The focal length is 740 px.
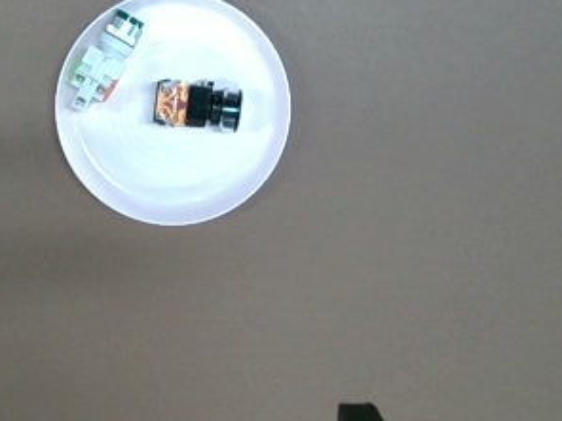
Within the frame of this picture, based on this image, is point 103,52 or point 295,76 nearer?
point 103,52

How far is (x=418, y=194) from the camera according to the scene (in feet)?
2.05

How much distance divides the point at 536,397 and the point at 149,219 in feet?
1.20

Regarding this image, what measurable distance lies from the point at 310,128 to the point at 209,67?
0.10m

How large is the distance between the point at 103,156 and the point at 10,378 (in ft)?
0.68

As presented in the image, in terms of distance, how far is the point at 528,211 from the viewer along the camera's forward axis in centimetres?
64.0

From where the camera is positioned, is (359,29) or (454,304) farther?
(454,304)

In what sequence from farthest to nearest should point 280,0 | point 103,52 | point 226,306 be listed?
point 226,306 > point 280,0 > point 103,52

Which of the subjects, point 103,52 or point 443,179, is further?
point 443,179

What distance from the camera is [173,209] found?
591mm

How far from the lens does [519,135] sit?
0.63 metres

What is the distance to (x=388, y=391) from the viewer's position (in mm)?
656

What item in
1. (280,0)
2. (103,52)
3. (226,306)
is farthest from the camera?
(226,306)

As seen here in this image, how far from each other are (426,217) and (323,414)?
189 mm

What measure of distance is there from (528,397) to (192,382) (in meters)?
0.29

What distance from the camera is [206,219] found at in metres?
0.59

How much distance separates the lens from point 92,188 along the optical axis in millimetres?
571

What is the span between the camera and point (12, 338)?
0.60 meters

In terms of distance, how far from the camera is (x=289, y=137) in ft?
1.97

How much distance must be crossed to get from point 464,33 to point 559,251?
0.20m

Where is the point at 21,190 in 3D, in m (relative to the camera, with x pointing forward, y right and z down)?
(0.578, -0.211, -0.016)

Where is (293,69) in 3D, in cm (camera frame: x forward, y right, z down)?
(58.9, 0.9, -11.4)

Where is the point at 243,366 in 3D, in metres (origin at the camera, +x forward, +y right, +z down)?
(0.635, -0.033, 0.131)
